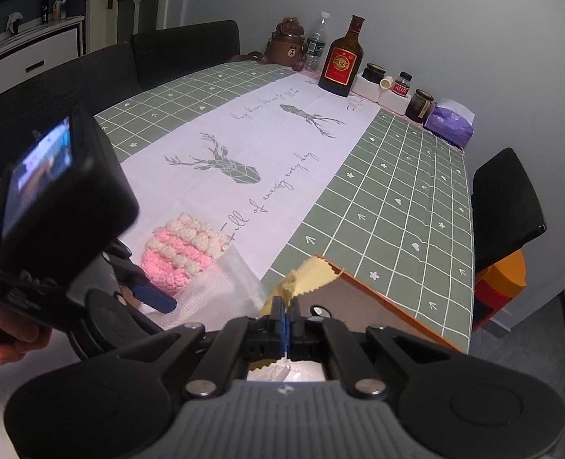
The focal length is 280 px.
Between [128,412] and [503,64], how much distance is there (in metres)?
1.069

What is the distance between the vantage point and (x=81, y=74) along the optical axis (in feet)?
1.432

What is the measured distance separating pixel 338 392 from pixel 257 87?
763mm

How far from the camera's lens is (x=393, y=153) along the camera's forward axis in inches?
24.39

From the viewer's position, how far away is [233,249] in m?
0.311

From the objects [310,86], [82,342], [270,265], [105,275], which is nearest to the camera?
[82,342]

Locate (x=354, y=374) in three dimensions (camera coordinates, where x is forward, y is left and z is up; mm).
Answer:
(60, -17, -34)

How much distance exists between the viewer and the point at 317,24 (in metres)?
0.790

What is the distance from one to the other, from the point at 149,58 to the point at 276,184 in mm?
496

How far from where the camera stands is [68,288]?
3.97 inches

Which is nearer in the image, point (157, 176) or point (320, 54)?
point (157, 176)

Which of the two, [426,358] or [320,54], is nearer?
[426,358]

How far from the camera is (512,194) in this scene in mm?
505

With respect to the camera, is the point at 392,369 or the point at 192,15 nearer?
the point at 392,369

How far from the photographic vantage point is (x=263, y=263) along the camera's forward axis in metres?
0.349

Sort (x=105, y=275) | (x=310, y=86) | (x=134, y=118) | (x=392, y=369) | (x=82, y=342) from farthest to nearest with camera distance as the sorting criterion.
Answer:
(x=310, y=86) → (x=134, y=118) → (x=105, y=275) → (x=82, y=342) → (x=392, y=369)

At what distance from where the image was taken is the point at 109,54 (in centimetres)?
47.4

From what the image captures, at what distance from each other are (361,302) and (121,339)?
17.9 centimetres

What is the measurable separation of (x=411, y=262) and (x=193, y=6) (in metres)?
1.285

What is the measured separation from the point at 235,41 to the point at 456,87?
75.1 cm

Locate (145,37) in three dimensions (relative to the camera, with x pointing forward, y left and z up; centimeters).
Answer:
(54.6, 34.7, 48.5)

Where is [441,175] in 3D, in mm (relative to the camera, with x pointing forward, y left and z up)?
(613, -383, 132)

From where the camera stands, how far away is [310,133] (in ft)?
1.920
